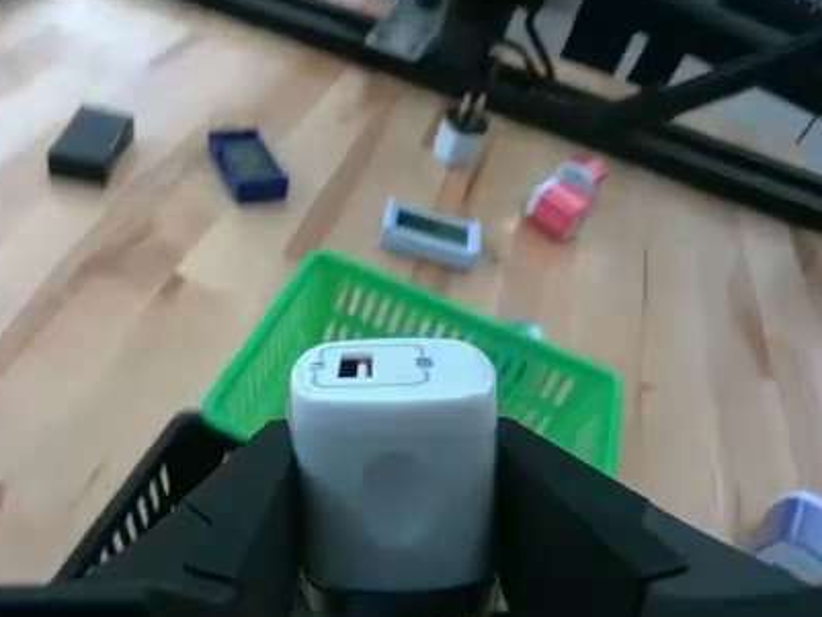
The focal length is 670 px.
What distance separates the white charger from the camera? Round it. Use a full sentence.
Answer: The depth of the white charger is 3 inches.
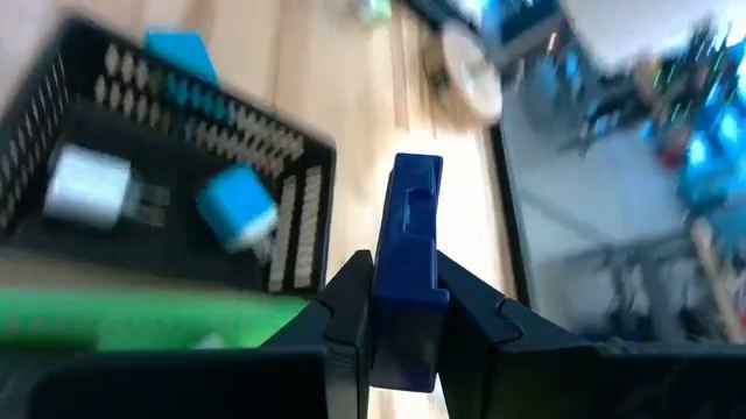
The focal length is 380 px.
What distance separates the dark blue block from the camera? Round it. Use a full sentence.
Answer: The depth of the dark blue block is 3 inches.
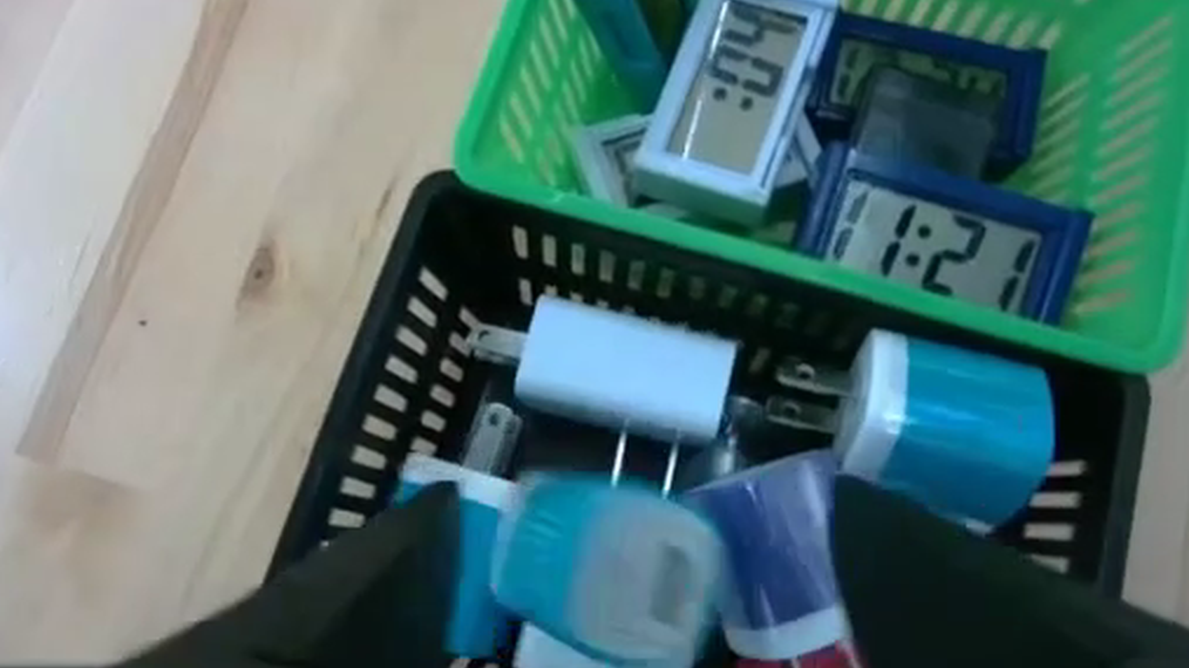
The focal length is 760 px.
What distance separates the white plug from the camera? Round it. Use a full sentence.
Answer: The depth of the white plug is 7 inches.
